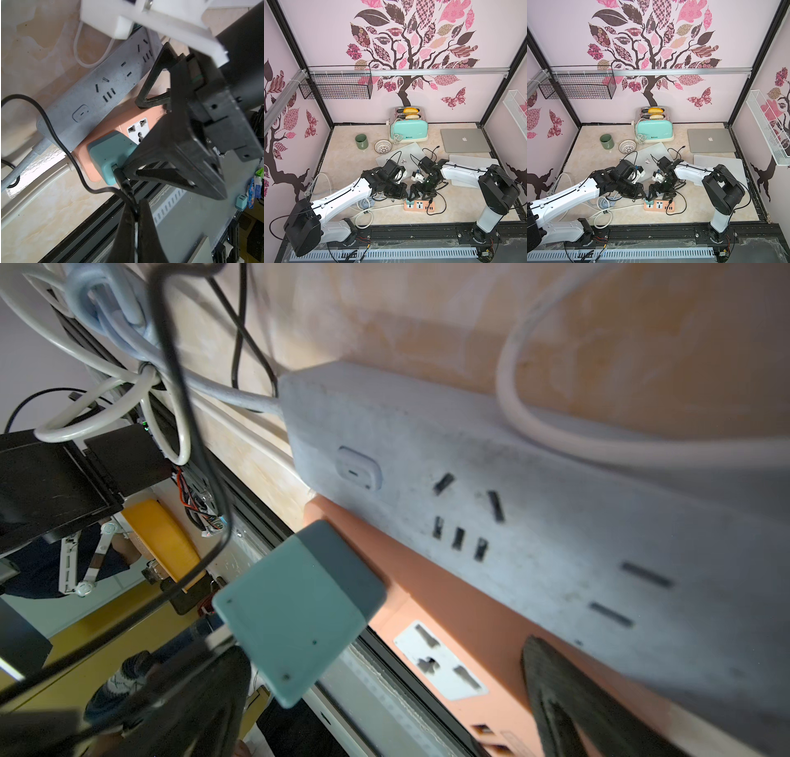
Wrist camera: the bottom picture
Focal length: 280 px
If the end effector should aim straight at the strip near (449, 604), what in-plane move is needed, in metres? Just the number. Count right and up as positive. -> (+0.020, +0.018)
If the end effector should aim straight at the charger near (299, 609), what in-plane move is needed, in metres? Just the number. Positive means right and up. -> (-0.030, +0.017)
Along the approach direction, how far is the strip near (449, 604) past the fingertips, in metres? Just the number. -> 0.006
